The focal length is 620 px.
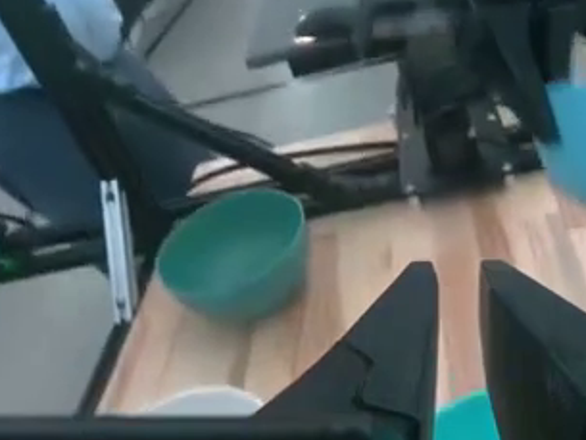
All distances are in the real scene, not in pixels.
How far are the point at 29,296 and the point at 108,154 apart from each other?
6.146 feet

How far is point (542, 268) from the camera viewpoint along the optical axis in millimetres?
544

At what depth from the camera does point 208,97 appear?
3.198 m

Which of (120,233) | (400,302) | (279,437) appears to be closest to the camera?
(279,437)

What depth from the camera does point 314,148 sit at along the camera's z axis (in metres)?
0.829

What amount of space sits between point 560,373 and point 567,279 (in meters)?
0.507

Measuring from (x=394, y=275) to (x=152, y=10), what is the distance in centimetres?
451.0

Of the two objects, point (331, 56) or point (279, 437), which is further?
point (331, 56)

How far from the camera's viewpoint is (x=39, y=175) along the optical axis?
3.926ft

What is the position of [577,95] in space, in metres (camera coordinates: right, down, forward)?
(0.148, -0.065, 0.303)

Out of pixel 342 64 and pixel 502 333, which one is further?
pixel 342 64

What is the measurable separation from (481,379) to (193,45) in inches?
144.90

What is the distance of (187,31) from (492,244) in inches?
153.36

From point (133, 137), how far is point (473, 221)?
382 mm

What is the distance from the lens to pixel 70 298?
2.301 m

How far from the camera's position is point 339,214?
2.333 feet

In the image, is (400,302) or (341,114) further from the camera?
(341,114)

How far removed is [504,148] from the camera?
0.660 meters

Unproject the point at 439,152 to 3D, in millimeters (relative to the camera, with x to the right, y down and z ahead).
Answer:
(160, -73, 664)

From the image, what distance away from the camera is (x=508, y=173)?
25.48 inches

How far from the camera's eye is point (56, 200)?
3.990 feet

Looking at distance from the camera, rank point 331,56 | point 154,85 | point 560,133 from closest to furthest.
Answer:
1. point 560,133
2. point 331,56
3. point 154,85

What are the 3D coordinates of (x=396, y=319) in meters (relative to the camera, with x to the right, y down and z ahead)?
(0.013, 0.013, 0.080)
